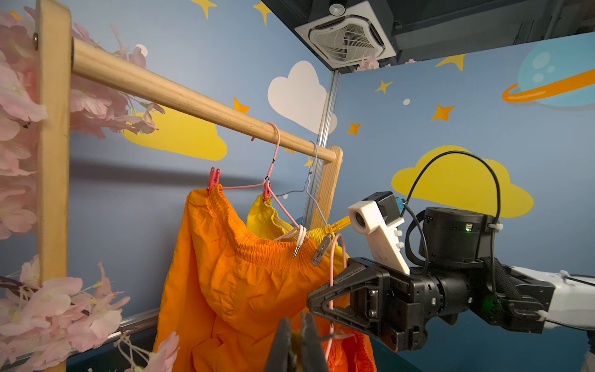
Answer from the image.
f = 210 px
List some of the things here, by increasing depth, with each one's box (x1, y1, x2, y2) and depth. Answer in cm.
wooden clothes rack: [34, 0, 342, 280], 16.2 cm
pink artificial flower: [67, 293, 130, 345], 19.1 cm
pink artificial flower: [70, 89, 112, 118], 20.5 cm
pink artificial flower: [93, 262, 113, 299], 20.5 cm
pink artificial flower: [128, 46, 146, 68], 23.1 cm
orange shorts: [155, 186, 376, 372], 39.1 cm

